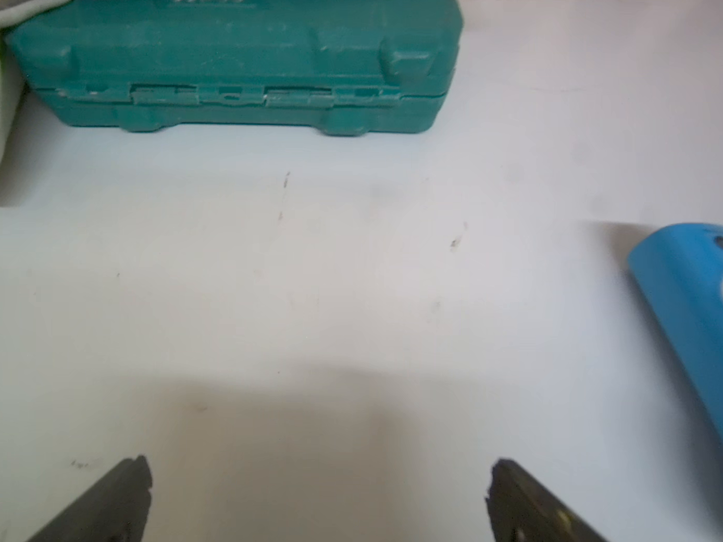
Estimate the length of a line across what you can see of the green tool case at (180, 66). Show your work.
Physical size ≈ 23.0 cm
Endpoints: (24, 74), (457, 54)
Apparent size = √((457 − 24)² + (74 − 54)²) = 433 px
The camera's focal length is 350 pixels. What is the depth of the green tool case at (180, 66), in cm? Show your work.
Depth = focal length × physical size ÷ apparent size = 350 × 23.0 ÷ 433 = 18.6 cm
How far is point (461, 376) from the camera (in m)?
0.145
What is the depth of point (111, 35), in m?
0.177
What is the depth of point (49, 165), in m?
0.206
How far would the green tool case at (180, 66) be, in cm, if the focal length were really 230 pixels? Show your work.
Depth = focal length × physical size ÷ apparent size = 230 × 23.0 ÷ 433 = 12.2 cm
